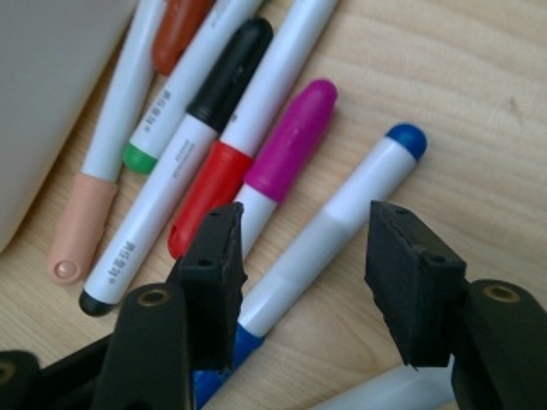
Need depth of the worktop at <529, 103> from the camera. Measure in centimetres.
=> around 12.7 centimetres
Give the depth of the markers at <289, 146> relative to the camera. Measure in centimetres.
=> around 13.1 centimetres
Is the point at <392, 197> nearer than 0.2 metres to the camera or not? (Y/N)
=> Y
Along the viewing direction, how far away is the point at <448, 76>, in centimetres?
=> around 13.5 centimetres
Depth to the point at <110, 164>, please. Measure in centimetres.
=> around 15.4 centimetres
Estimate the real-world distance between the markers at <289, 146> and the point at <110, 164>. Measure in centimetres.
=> around 7.7 centimetres
